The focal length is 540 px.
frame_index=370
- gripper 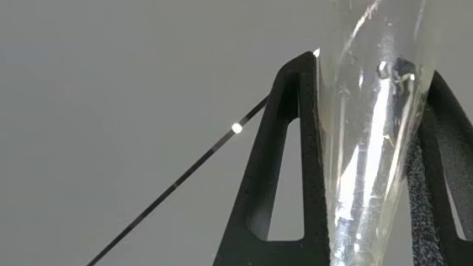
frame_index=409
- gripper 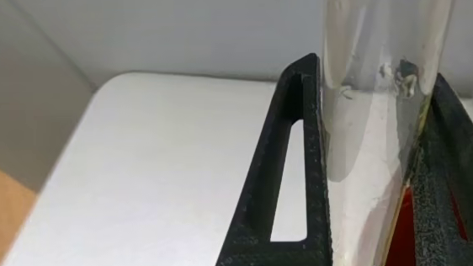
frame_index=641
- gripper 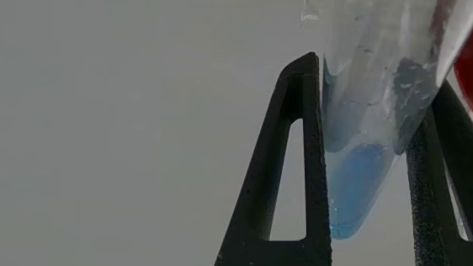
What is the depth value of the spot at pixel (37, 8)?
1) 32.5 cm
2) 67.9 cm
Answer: 1
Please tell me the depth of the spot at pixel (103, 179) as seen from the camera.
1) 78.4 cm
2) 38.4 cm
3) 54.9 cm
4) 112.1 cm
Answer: 2
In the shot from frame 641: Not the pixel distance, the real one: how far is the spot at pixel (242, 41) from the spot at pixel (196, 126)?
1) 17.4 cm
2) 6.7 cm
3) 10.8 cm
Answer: 2
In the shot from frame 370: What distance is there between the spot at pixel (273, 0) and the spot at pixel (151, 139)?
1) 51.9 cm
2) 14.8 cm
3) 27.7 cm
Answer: 2
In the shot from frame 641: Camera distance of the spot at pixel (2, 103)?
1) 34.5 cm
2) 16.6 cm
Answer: 1
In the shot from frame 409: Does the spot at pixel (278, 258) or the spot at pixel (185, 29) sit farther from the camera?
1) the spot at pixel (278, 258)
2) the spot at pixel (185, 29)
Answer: 2
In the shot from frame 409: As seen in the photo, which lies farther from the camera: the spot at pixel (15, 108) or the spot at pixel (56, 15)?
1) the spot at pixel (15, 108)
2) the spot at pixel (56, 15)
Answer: 1
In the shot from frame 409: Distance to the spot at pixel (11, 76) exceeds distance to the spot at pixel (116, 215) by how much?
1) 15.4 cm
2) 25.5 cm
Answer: 1
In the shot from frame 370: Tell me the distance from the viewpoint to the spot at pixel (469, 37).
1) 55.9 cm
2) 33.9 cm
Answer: 2
